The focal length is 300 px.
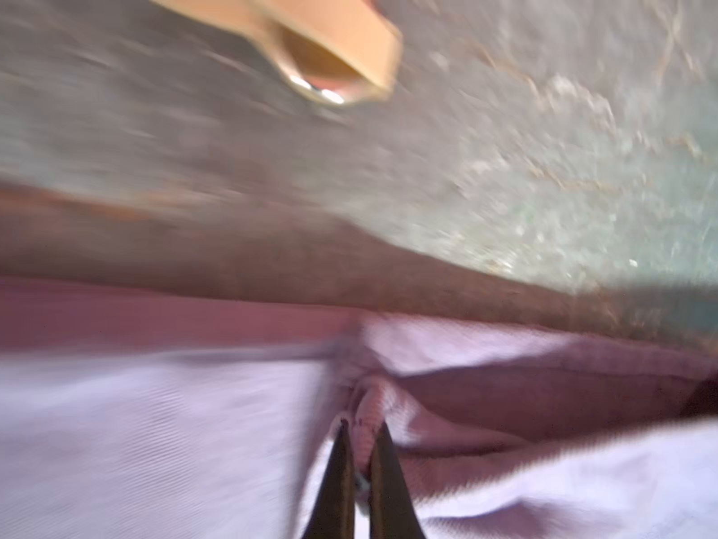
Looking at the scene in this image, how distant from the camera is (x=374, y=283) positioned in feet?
0.392

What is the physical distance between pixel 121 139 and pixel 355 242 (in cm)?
7.5

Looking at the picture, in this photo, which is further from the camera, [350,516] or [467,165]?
[467,165]

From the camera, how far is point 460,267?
5.07 inches

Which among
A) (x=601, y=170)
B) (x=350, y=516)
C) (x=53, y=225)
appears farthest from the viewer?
(x=601, y=170)

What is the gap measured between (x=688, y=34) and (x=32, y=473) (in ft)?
0.965

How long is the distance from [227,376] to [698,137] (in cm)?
24.0

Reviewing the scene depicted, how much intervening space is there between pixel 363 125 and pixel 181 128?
0.056 meters

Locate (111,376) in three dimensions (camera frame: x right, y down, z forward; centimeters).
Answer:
(-7.7, 3.1, 9.4)

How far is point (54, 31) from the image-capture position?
0.250ft

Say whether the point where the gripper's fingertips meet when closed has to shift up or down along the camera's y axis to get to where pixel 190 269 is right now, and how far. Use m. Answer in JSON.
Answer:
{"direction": "up", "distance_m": 0.050}

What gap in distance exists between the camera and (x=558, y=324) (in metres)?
0.155

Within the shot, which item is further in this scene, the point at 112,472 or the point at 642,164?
the point at 642,164

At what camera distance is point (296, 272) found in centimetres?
11.0

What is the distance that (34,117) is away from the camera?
0.260 ft

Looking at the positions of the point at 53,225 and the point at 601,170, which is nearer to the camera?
the point at 53,225

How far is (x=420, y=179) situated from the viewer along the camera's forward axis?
114mm

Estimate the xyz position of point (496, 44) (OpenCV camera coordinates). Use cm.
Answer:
(5.0, -7.6, 10.9)

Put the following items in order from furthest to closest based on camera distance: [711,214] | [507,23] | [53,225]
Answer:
[711,214]
[507,23]
[53,225]

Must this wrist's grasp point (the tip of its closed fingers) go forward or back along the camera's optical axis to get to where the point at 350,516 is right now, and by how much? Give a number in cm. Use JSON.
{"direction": "back", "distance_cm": 3.0}

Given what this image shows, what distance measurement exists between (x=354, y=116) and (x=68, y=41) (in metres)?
0.077

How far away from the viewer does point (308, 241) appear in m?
0.108

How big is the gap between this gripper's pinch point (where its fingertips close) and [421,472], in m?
0.050

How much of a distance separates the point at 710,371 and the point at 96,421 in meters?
0.304

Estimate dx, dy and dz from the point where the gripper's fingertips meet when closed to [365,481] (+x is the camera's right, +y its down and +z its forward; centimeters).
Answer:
(0.2, 0.0, -1.7)

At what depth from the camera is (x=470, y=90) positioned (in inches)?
4.34

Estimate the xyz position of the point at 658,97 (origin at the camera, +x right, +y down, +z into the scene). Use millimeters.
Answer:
(136, -73, 136)
